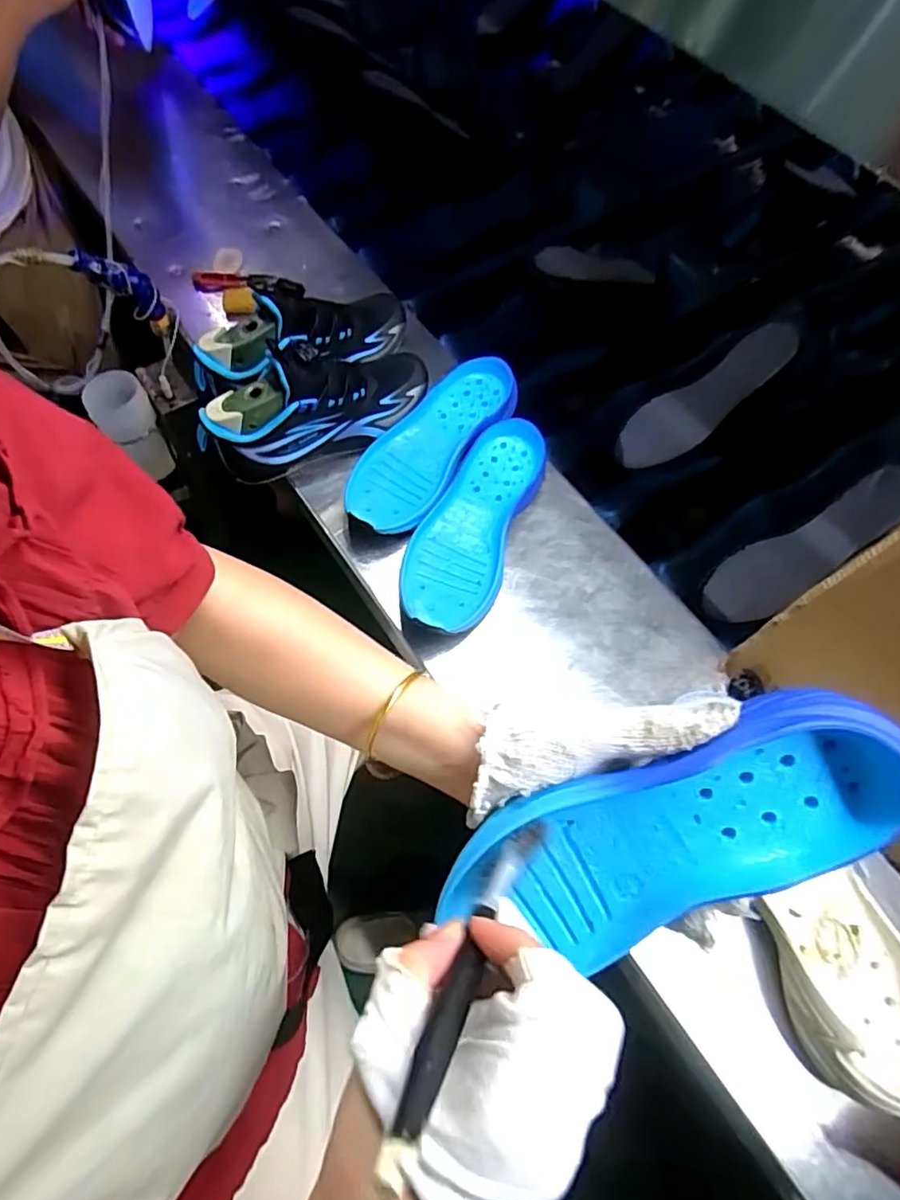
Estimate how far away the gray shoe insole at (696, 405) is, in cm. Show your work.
Edge pixels: (617, 461), (799, 338)
Physical size ≈ 24.0 cm
Apparent size = √((799 - 617)² + (461 - 338)²) = 220 px
Focal length ≈ 610 px
Depth = focal length · physical size / apparent size = 610 · 24.0 / 220 = 66.5 cm
